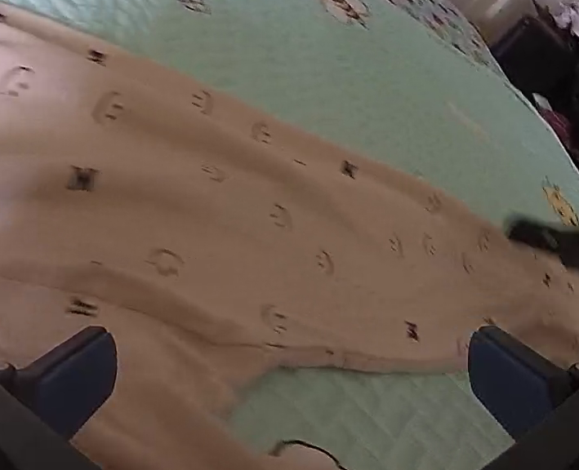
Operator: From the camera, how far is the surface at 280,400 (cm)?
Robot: approximately 24.4 cm
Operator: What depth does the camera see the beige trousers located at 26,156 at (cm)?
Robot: approximately 22.1 cm
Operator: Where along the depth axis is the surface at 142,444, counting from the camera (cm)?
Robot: approximately 17.7 cm
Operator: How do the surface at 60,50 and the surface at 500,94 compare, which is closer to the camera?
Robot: the surface at 60,50
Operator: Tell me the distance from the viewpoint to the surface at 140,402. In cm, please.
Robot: approximately 18.6 cm
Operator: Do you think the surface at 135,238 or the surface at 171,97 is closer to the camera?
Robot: the surface at 135,238
